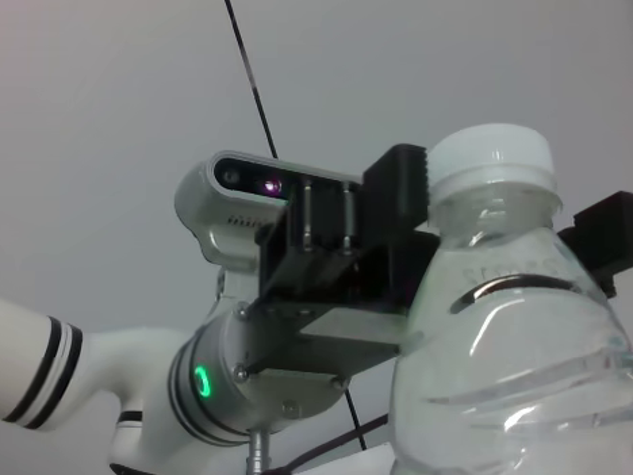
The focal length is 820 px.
3D distance between the surface at (453,114) and the surface at (305,79) (centimeters): 13.9
depth reading for the surface at (369,402) (centimeters): 79.6
measured depth of the surface at (453,114) (centimeters): 74.8
